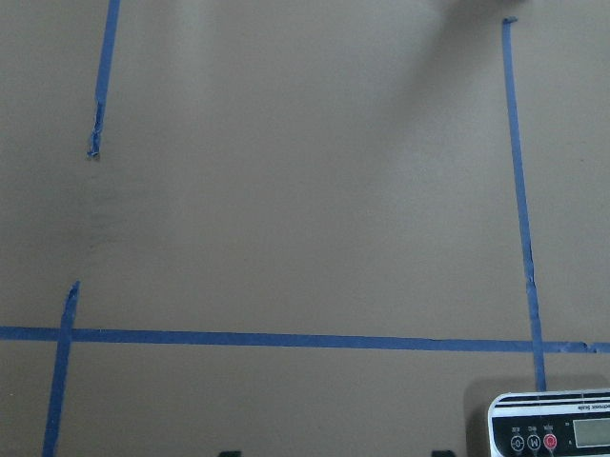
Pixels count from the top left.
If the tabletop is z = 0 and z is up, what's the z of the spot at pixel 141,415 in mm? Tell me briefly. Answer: Its height is 0 mm.
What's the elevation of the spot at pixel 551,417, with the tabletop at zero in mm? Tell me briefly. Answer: It's 19 mm up.
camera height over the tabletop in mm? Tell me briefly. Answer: It's 380 mm up.
